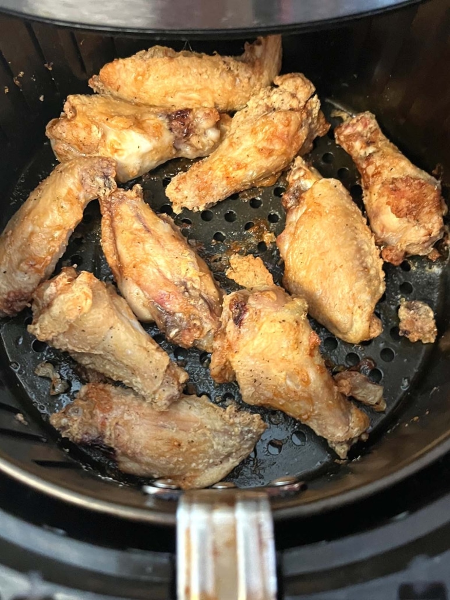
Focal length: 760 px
Query: what is distance of the browned crumb at pixel <417, 321> to the camera
[inches]
Result: 13.0 in
Query: Please report the distance between the lens and the crispy chicken wing at pixel <162, 436>. [inches]
Result: 12.1 in
Query: Is the food debris at pixel <360, 388> out past 20 in from the camera? True or false?
Result: false
